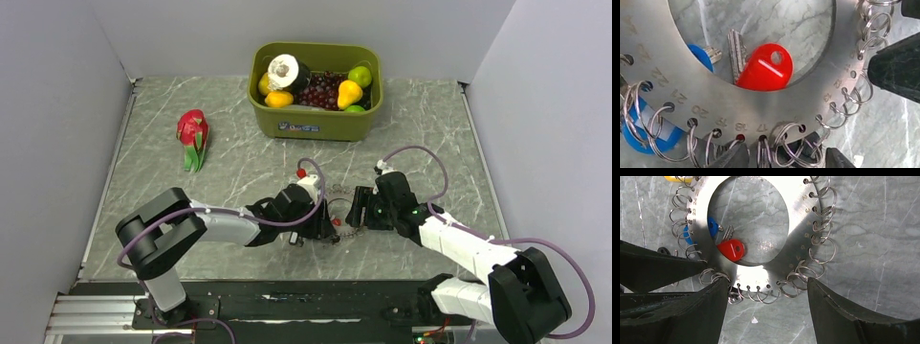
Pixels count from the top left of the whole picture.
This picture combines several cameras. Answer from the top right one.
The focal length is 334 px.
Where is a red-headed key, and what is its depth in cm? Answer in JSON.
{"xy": [765, 68], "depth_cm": 15.5}
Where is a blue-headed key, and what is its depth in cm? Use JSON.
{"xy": [701, 57], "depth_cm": 14.2}
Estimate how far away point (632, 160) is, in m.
0.134
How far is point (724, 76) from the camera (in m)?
0.152
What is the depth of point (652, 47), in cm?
12.9
